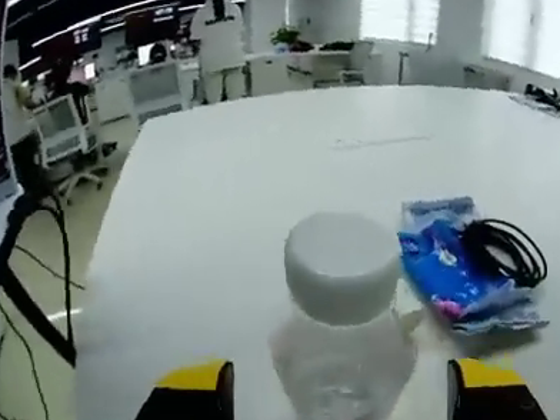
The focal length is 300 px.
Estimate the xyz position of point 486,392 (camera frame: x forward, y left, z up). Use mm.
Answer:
(61, -58, -54)

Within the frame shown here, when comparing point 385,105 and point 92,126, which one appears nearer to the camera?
point 385,105

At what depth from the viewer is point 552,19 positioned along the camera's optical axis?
1.349 metres

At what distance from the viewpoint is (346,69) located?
10.817ft

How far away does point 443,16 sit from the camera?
8.323 feet

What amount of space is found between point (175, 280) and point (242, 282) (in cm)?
8.2

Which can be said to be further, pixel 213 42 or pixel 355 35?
pixel 355 35

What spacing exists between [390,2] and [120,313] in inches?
181.01

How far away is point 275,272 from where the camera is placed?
319 mm

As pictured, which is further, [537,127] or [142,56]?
[142,56]

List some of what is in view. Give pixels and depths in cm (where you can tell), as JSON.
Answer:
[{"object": "coiled black cable", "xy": [503, 247]}, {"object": "flat blue plastic packet", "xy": [456, 276], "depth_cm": 25.5}, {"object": "stand", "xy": [6, 283]}, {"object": "white screw cap", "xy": [342, 269]}]

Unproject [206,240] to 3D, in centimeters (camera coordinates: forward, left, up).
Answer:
(38.0, 9.5, -3.8)

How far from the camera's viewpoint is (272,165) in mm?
546

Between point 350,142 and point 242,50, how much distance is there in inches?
94.59

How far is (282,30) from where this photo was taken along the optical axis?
11.204 ft

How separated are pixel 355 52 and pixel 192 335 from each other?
3600mm

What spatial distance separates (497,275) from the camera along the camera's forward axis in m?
0.228

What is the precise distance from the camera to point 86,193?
94.61 inches
